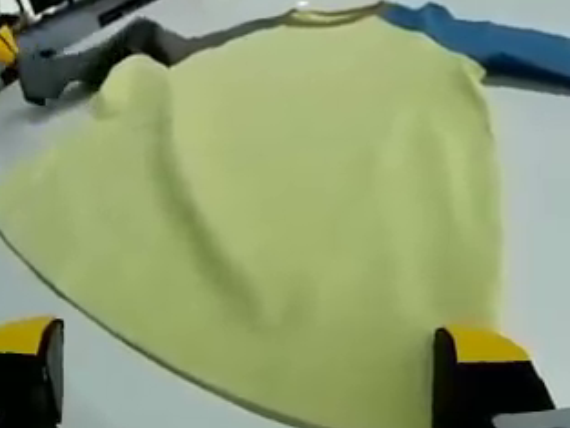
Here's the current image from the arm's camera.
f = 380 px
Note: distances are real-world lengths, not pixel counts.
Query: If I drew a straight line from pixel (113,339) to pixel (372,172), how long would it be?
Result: That's roughly 15.3 cm.
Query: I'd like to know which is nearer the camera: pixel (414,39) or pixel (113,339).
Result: Pretty sure it's pixel (113,339).
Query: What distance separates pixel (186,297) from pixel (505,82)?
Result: It's about 26.2 cm.
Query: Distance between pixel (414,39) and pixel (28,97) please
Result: Around 47.4 cm, point to point.
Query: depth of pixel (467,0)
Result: I'd estimate 41.0 cm.
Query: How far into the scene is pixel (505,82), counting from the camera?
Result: 24.6 cm or so.
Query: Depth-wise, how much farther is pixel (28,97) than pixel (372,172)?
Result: It's 20.8 cm deeper.
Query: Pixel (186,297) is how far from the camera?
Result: Roughly 16.6 cm from the viewpoint.
